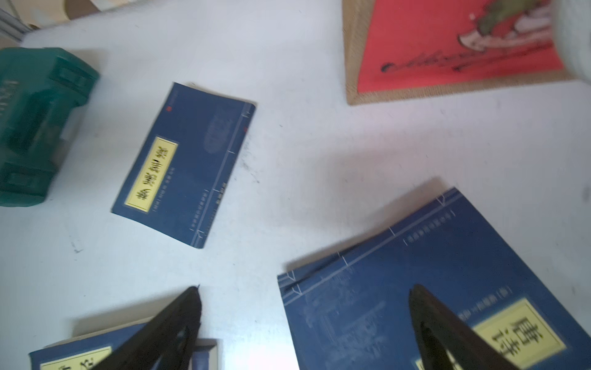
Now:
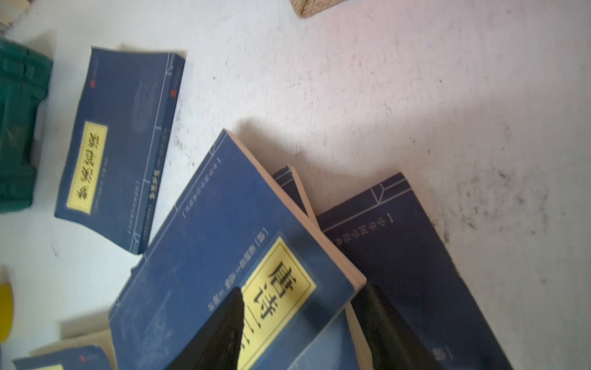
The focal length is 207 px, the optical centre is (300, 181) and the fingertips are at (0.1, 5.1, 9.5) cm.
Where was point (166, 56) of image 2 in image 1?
[243, 104]
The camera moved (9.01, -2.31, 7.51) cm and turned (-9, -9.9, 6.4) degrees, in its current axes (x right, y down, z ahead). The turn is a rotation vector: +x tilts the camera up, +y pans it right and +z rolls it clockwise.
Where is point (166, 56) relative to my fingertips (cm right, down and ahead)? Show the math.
Match in image 1: (243, 104)
Lens distortion: small
Corrected for the turn = (243, 104) rotated by (9, 9.9, -6.4) degrees = (267, 73)
Disparity in x = 267 - 166 = 101 px
Pixels from centre = 267 - 300 = -33 px
Depth = (focal length * move right - pixels from centre * move ahead) / disparity = (207 * 9.01 - (-33) * 7.51) / 101 = (1865.07 - (-247.83)) / 101 = 2112.9 / 101 = 20.9 cm
Right of the camera ≈ -13.5 cm
Down from the camera ≈ -11.7 cm
Offset = (right, down, depth) - fingertips = (-13.5, -11.7, 20.9) - (0.1, 5.1, 9.5) = (-13.6, -16.8, 11.4) cm
Between the fingers? no
